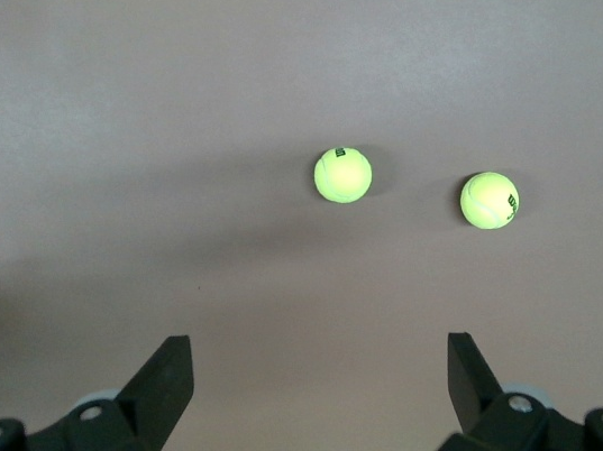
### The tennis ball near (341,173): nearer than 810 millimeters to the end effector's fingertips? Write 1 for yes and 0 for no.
1

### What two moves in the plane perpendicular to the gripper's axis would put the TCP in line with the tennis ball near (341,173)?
right by 6 millimeters, then up by 33 millimeters

